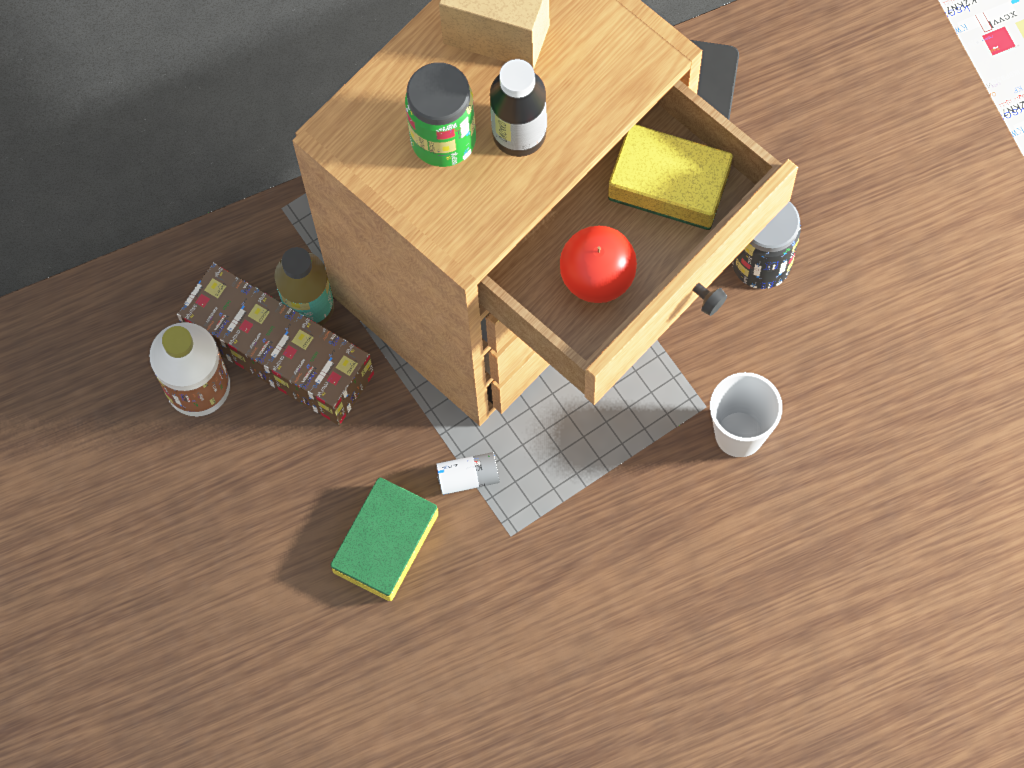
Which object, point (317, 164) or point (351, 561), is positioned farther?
point (351, 561)

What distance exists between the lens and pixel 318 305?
8.220 feet

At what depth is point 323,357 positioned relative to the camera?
2480mm

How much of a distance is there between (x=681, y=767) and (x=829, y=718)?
159 mm

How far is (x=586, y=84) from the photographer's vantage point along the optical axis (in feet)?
7.19

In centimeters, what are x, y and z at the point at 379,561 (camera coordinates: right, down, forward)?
(-13.6, 18.2, 244.9)

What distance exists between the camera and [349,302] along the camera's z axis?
2.53m

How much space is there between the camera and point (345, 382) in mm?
2471

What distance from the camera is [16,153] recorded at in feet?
9.91

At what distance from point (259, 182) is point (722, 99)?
97.2 centimetres

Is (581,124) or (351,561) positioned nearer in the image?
(581,124)

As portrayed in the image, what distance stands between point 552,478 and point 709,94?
47.0 centimetres

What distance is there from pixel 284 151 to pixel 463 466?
99.3 cm

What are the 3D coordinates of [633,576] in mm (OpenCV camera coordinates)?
(126, 199, 2470)

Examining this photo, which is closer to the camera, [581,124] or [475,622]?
[581,124]

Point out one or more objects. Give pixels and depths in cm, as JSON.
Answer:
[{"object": "jar", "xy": [770, 251], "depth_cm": 246.2}]

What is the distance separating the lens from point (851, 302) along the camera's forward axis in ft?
8.40

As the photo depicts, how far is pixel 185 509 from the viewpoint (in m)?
2.50
